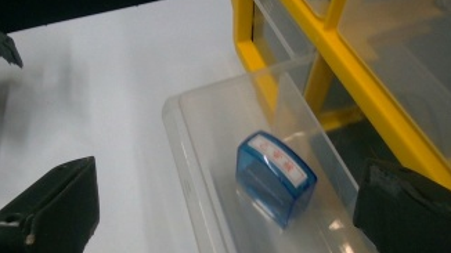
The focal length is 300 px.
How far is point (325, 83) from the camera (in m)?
0.200
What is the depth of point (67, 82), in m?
0.342
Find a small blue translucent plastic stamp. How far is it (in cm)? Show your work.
Location: (277, 179)
Edge pixels: (241, 144), (304, 207)
Size in pixels = sqrt((304 - 241)^2 + (207 - 144)^2) = 89 px
Real size ≈ 5.1 cm
Depth = focal length * real size / size in pixels = 300 * 5.1 / 89 = 17.2 cm
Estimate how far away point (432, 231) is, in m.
0.064
